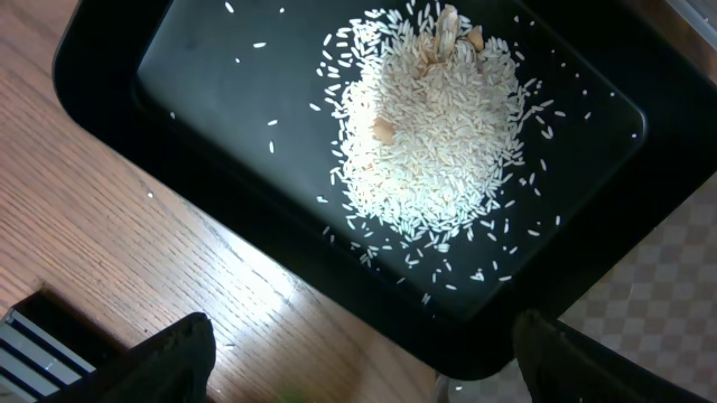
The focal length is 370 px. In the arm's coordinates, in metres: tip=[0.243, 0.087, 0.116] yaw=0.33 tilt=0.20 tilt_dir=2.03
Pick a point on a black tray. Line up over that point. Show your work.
Black tray: pixel (202, 101)
Going straight down, the gripper lands at: (365, 205)
Gap right in the picture ≈ -0.094 m
Gap up in the picture ≈ 0.060 m
Picture right, in the arm's axes = (cos(yaw), sin(yaw)) = (cos(0.33), sin(0.33)) = (0.946, 0.324)
Picture up, in the arm's axes = (-sin(yaw), cos(yaw)) = (-0.324, 0.946)
Move = gap right · picture right + gap up · picture up = -0.094 · (0.946, 0.324) + 0.060 · (-0.324, 0.946) = (-0.108, 0.026) m
New position = tip + move = (0.243, 0.087) + (-0.108, 0.026) = (0.135, 0.113) m
Length of the move = √((-0.108)² + 0.026²) = 0.111 m
Lined up to begin with (within 0.02 m)? 0.111 ≥ 0.02, so no
